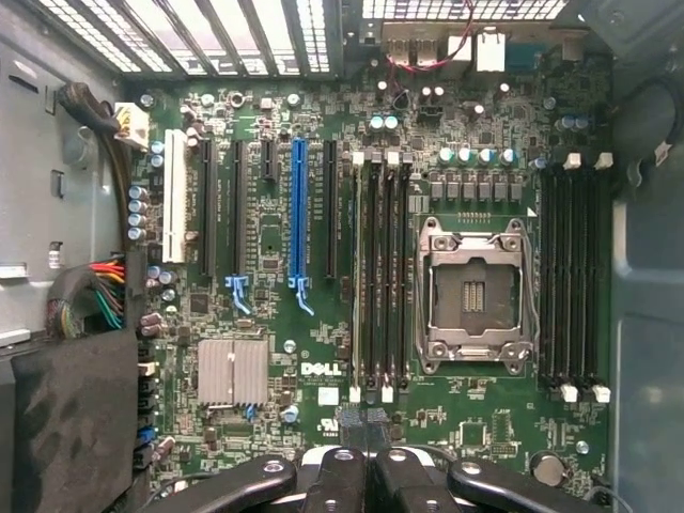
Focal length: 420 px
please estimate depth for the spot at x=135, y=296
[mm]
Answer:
269 mm
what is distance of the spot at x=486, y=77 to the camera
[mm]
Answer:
263 mm
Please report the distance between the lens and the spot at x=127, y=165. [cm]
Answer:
28.0 cm
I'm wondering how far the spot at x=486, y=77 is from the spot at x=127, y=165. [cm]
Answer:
24.1 cm
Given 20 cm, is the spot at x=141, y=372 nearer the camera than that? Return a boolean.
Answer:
false
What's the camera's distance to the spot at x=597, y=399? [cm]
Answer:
26.1 cm
